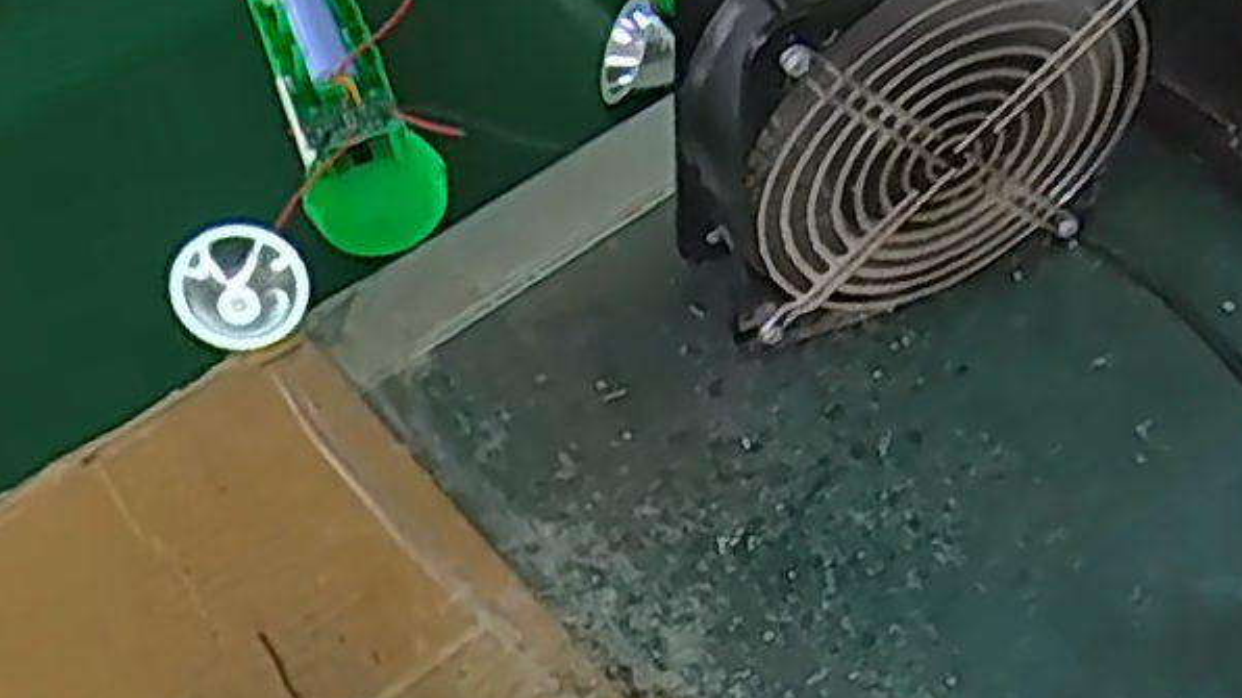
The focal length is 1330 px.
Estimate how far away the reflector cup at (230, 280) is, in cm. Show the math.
Edges: (166, 288), (311, 288)
True size ≈ 5.0 cm
Apparent size = 311 − 166 = 145 px
Depth = focal length × true size ÷ apparent size = 1330 × 5.0 ÷ 145 = 45.9 cm
